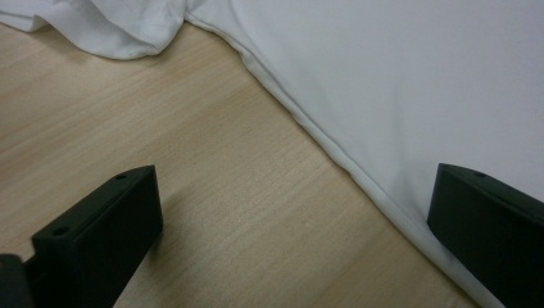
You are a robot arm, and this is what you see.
Based on this photo, what's the distance between pixel (153, 118) and pixel (214, 236)?
(A) 0.03 m
(B) 0.06 m
B
Along the viewing direction, how far away is pixel (258, 222)?
(A) 0.05 m
(B) 0.10 m
(C) 0.01 m
(D) 0.03 m
B
Compare pixel (285, 280) with pixel (492, 257): which one is closer to the camera?
(A) pixel (492, 257)
(B) pixel (285, 280)
A
Does pixel (153, 118) appear closer to the camera than pixel (214, 236) in this picture?
(A) Yes
(B) No
B
Could you tell me how far apart pixel (492, 257) and pixel (76, 71) really are?
(A) 0.17 m
(B) 0.30 m
(C) 0.06 m
(D) 0.10 m
A
Distance from camera to pixel (76, 71) minus distance to pixel (340, 221): what is it?
(A) 0.03 m
(B) 0.24 m
(C) 0.06 m
(D) 0.12 m
A
